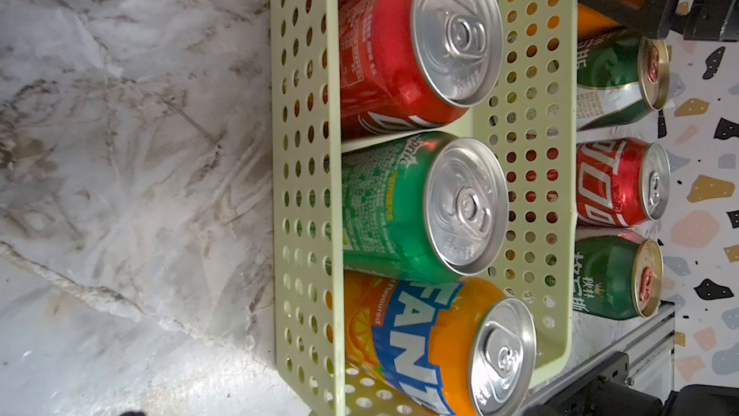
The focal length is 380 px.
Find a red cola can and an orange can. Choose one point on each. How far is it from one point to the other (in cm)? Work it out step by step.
Red cola can: at (422, 28), depth ≈ 14.7 cm
Orange can: at (445, 340), depth ≈ 16.8 cm
Difference across the image ≈ 12.0 cm
Depth difference = 16.8 - 14.7 = 2.1 cm
Total distance = √(difference across the image² + depth difference²) = √(12.0² + 2.1²) = 12.2 cm
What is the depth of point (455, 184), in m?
0.157
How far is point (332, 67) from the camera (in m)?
0.164
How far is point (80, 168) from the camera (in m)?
0.183
